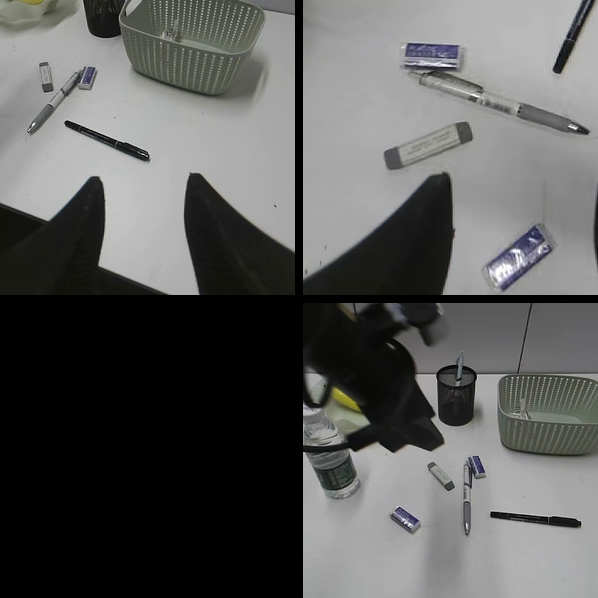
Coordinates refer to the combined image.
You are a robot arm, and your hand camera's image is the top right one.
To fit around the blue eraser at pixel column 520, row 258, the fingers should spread 2.0 centimeters.
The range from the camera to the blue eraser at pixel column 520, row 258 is 30.4 centimeters.
